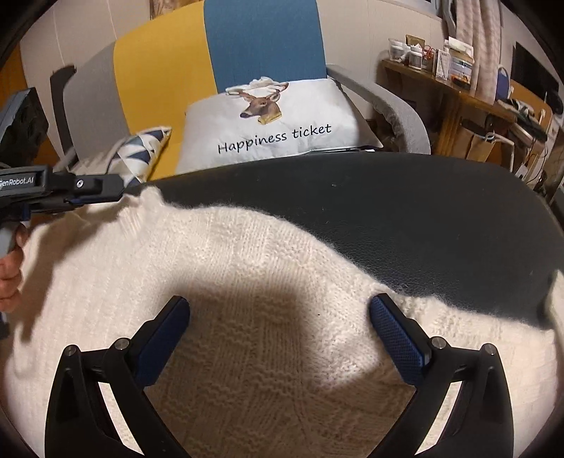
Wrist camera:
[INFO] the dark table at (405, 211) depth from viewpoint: 149 mm.
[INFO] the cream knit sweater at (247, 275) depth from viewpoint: 120 mm.
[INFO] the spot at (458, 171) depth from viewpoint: 177 mm.
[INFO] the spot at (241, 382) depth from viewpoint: 85 mm.
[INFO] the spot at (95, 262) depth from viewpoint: 135 mm.
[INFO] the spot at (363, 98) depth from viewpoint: 407 mm.
